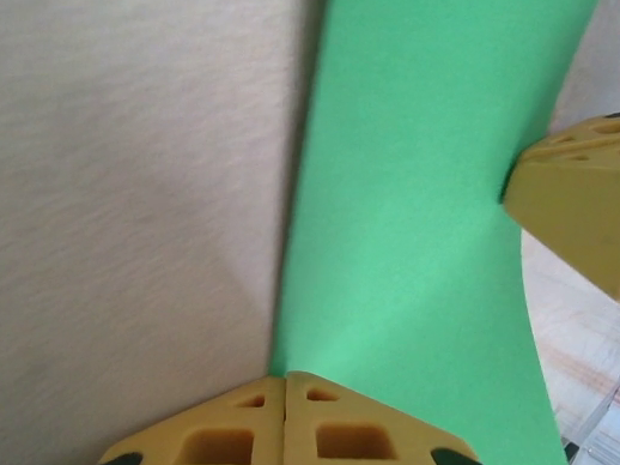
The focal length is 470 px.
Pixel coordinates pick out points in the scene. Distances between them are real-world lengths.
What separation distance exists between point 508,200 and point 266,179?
0.287 ft

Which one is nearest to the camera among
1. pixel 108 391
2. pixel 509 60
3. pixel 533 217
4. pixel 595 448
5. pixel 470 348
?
pixel 108 391

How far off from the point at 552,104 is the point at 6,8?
0.439 feet

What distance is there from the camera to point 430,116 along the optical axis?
0.09 meters

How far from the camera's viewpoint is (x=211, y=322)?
0.07 m

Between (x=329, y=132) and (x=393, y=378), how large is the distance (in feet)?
0.25

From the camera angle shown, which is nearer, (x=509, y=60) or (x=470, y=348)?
(x=509, y=60)

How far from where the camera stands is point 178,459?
0.07 m

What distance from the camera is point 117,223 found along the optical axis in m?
0.06

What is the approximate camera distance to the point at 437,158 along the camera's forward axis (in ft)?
0.33

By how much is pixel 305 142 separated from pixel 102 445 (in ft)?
0.18

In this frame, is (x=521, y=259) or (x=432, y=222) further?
(x=521, y=259)

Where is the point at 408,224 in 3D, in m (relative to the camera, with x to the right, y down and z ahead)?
(0.021, -0.002, 0.103)

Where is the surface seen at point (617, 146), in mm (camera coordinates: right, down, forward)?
(78, -22, 122)

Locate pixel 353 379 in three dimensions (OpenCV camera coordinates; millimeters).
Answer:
(10, 35, 113)

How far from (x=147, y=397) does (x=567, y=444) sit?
0.59 meters

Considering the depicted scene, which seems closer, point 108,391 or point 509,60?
point 108,391

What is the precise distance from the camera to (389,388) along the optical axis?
12.7 cm

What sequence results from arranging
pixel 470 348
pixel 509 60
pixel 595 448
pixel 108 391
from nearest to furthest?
pixel 108 391
pixel 509 60
pixel 470 348
pixel 595 448

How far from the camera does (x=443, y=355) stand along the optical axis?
0.465ft

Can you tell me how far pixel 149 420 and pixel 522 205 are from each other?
0.11m

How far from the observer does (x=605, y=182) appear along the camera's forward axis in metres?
0.11

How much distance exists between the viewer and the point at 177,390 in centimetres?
7.4
